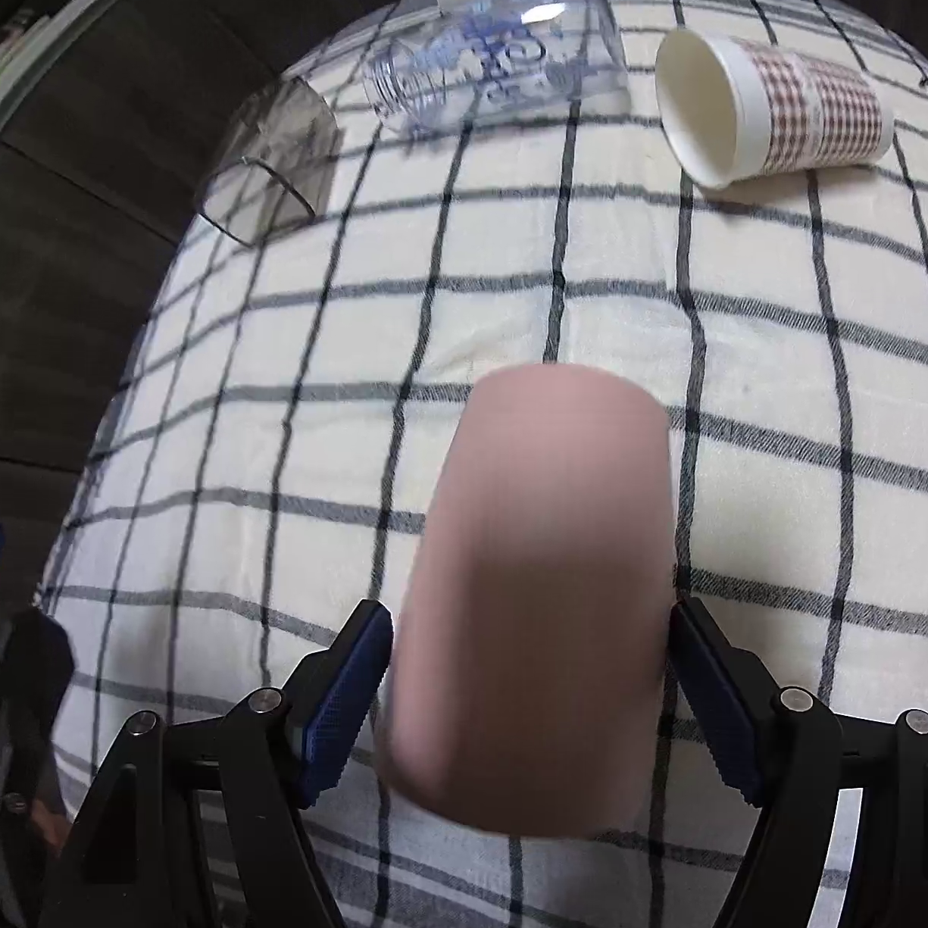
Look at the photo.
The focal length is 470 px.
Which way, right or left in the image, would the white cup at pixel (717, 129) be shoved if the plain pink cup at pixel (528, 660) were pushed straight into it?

right

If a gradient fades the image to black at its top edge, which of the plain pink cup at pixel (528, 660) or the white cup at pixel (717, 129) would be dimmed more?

the white cup

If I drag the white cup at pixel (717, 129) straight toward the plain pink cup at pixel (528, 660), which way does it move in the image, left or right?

left

